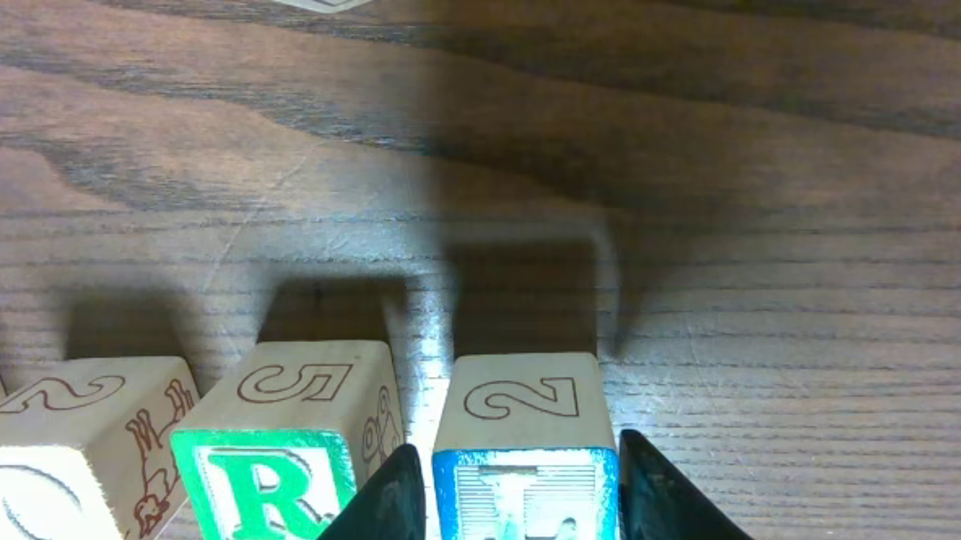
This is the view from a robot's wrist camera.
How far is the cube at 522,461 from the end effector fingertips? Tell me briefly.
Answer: From the fingertips, the distance to the cube at 522,461 comes to 1.4 cm.
